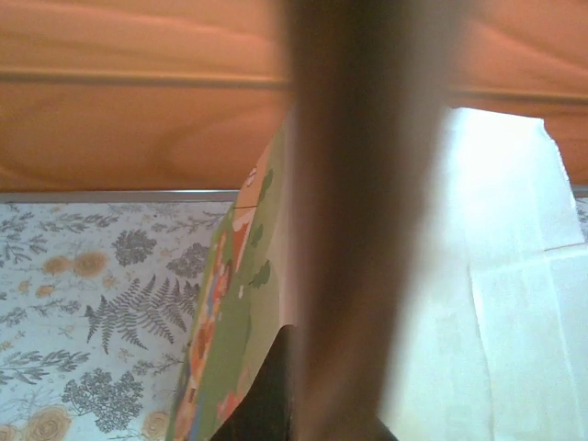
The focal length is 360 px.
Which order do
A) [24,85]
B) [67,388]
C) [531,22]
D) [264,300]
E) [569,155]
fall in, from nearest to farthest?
1. [264,300]
2. [67,388]
3. [24,85]
4. [531,22]
5. [569,155]

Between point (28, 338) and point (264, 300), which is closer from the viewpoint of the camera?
point (264, 300)

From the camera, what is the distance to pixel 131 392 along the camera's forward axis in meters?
0.386

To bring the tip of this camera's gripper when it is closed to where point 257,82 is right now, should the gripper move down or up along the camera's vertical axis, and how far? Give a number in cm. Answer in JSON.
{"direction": "up", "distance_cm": 22.2}

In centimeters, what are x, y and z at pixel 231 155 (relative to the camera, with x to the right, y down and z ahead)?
(-10.2, -10.2, 57.7)

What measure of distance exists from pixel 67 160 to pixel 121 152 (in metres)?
0.081

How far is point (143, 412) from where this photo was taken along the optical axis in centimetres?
37.5

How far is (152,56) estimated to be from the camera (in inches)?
17.50

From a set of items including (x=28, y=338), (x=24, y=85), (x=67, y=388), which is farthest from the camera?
(x=24, y=85)

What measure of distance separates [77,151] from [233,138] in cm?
23.0

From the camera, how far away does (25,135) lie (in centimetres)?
49.5

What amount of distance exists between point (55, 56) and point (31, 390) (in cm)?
37.9

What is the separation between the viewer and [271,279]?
3.73 inches

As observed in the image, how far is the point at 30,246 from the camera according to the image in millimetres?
482

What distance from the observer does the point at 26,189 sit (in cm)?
56.1

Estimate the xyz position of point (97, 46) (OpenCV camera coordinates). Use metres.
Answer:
(-0.236, -0.207, 0.425)

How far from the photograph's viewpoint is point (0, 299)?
431mm

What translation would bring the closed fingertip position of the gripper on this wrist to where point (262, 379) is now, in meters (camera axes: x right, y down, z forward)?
(-0.007, -0.004, -0.032)

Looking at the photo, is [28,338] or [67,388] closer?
[67,388]

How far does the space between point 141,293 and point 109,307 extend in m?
0.040

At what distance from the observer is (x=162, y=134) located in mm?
528

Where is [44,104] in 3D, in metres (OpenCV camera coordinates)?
(-0.329, -0.152, 0.466)

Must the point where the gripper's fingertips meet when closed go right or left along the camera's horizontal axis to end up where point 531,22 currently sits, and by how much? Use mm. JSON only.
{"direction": "right", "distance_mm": 321}

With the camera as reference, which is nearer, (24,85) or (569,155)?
(24,85)

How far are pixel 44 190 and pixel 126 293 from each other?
0.257m

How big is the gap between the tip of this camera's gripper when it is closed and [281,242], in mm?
27

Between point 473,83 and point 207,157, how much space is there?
1.403 ft
